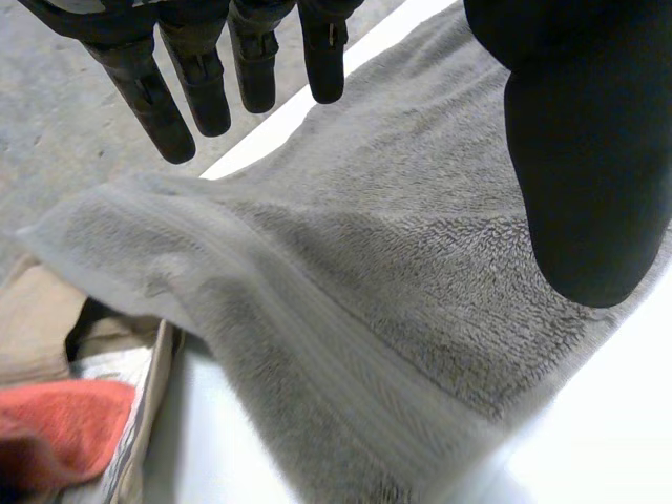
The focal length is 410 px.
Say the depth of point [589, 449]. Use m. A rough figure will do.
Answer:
0.13 m or so.
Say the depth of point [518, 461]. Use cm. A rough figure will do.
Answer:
The depth is 14 cm.
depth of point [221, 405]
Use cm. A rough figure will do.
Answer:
22 cm, roughly.
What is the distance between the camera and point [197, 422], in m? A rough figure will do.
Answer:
Estimated at 0.22 m.
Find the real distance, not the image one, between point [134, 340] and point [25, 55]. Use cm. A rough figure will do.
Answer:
Close to 38 cm.
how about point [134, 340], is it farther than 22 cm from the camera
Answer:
Yes
